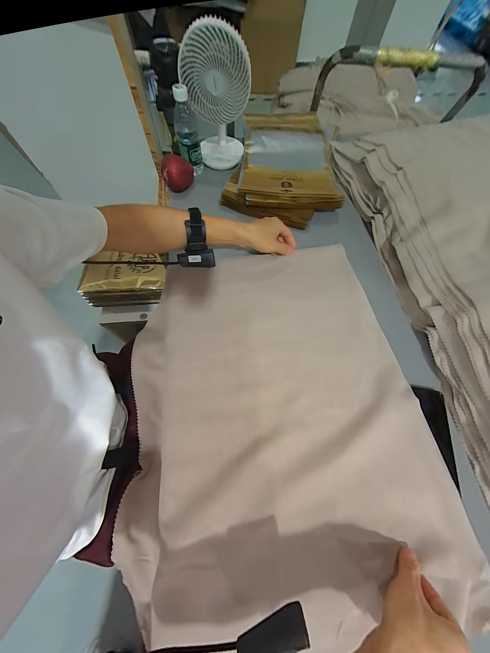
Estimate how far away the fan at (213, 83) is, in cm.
53.9
